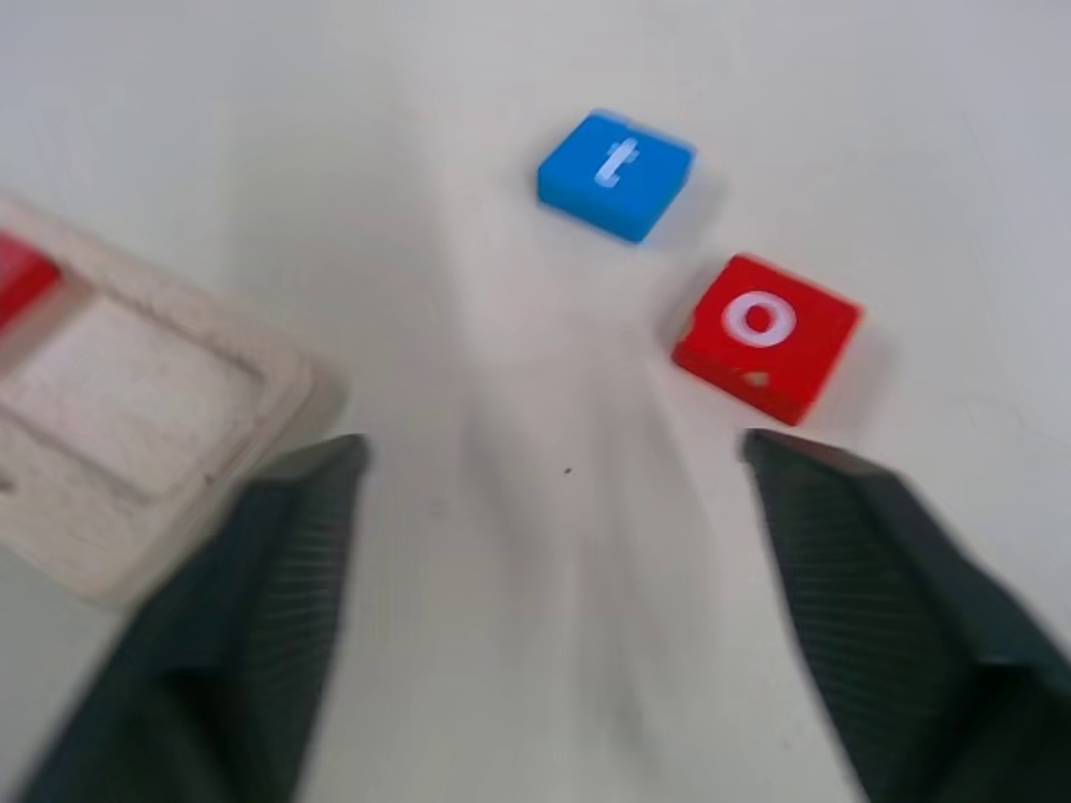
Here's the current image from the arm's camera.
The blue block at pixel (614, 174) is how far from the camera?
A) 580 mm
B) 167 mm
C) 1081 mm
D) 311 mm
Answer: B) 167 mm
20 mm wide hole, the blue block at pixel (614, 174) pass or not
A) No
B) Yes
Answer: A) No
